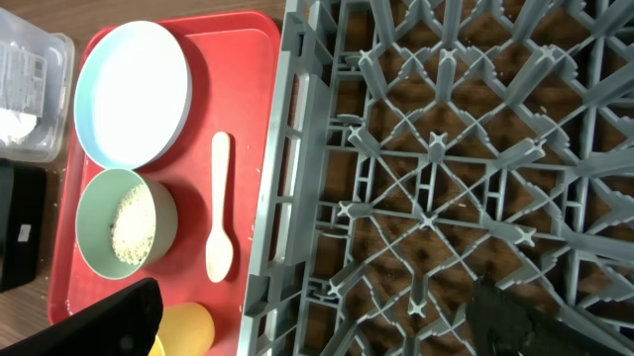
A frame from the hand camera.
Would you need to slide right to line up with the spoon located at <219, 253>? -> no
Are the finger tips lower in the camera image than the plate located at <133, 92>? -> yes
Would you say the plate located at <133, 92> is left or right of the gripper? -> left
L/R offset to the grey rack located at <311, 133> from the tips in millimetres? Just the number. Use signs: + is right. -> -3
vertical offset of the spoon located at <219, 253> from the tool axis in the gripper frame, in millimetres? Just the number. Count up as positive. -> -143
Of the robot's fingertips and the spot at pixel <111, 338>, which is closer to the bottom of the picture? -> the spot at pixel <111, 338>
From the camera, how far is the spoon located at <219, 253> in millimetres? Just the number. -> 339
